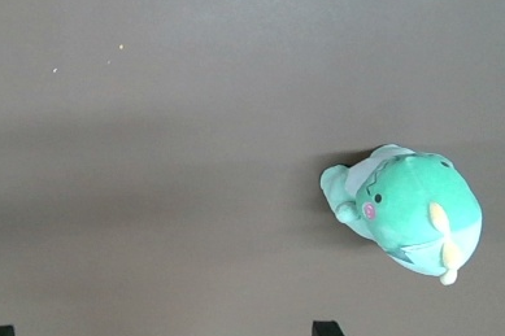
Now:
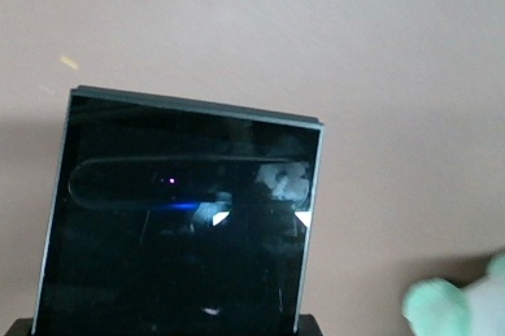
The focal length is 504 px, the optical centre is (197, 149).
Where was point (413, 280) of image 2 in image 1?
[326, 167]
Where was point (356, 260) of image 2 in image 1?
[290, 155]
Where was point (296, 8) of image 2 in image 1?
[247, 10]
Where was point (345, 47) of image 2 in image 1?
[276, 31]
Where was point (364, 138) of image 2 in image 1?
[290, 83]
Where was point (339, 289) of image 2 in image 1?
[281, 173]
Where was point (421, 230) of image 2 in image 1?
[327, 136]
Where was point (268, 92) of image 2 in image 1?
[233, 59]
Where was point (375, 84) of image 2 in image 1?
[295, 52]
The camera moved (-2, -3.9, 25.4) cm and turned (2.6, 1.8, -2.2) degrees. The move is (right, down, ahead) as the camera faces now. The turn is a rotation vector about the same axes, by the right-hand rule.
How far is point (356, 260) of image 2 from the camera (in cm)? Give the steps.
In image 1: (290, 155)
Lens distortion: small
Corrected for the turn = (290, 155) rotated by (-2.6, -1.8, 2.2) degrees = (273, 181)
Disparity in x = 273 - 356 = -83 px
Pixels from centre = 273 - 197 = 76 px
Depth = (focal length × move right - pixels from centre × move ahead) / disparity = (504 × (-2) - 76 × 25.4) / (-83) = (-1008 - 1930.4) / (-83) = -2938.4 / (-83) = 35.4 cm
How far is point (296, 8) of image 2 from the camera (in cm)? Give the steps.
In image 1: (247, 10)
Lens distortion: small
Corrected for the turn = (247, 10) rotated by (-2.6, -1.8, 2.2) degrees = (235, 36)
Disparity in x = 235 - 296 = -61 px
Pixels from centre = 235 - 197 = 38 px
Depth = (focal length × move right - pixels from centre × move ahead) / disparity = (504 × (-2) - 38 × 25.4) / (-61) = (-1008 - 965.2) / (-61) = -1973.2 / (-61) = 32.3 cm
